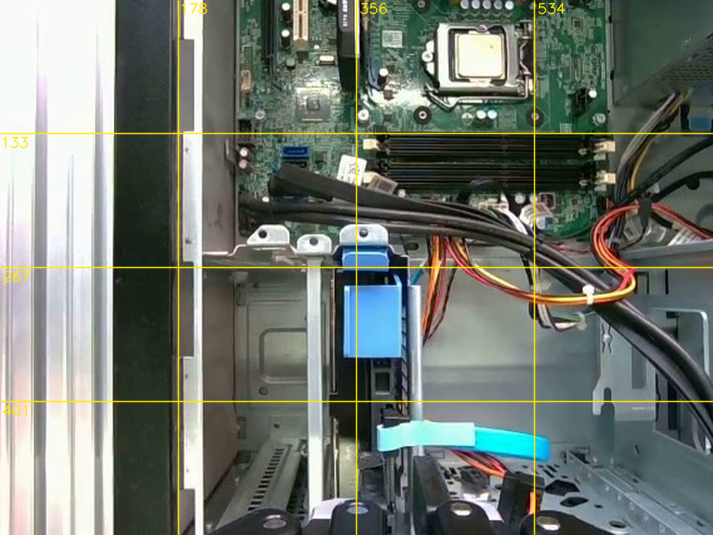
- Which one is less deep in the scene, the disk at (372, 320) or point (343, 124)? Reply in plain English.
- The disk at (372, 320), by the look of it.
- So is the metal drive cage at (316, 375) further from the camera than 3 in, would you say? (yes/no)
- Yes
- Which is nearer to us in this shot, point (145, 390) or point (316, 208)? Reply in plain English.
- Point (145, 390), I think.
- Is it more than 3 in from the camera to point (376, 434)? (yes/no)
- Yes
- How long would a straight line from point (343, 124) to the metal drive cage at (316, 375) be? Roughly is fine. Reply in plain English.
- Around 8 in.
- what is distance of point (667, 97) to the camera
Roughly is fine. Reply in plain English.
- Looks like 13 in.
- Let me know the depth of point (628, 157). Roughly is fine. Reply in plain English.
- It's 12 in away.
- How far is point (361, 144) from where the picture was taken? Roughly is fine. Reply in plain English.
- Maybe 13 in.
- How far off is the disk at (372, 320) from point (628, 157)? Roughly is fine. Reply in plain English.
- Looks like 9 in.
